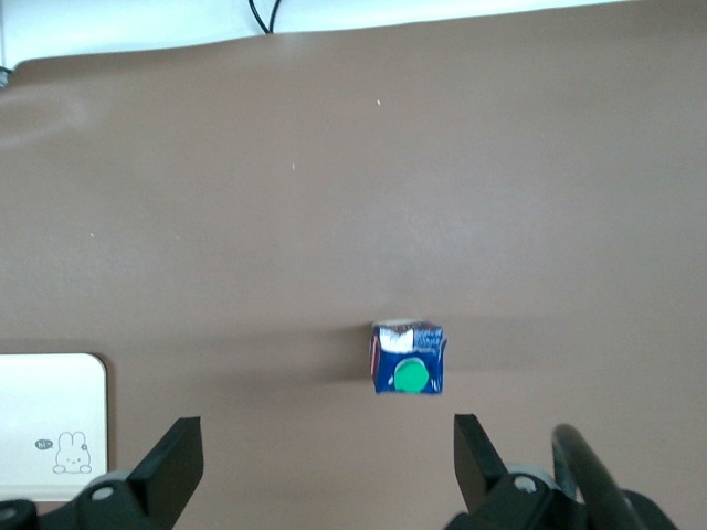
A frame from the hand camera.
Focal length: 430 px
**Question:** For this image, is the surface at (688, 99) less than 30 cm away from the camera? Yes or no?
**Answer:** no

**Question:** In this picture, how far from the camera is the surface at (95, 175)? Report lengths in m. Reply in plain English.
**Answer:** The z-distance from the camera to the surface at (95, 175) is 0.651 m.

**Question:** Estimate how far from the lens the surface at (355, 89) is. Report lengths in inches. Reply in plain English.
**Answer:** The depth of the surface at (355, 89) is 24.8 in.

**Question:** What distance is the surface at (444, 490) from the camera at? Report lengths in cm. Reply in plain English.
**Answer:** Measured from the camera, the surface at (444, 490) is 61.2 cm away.

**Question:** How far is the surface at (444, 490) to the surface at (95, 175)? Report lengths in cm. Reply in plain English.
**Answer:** The surface at (444, 490) and the surface at (95, 175) sit about 70.4 cm from each other.

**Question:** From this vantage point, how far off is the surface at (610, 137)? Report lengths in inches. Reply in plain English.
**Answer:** The range from the camera to the surface at (610, 137) is 23.9 in.

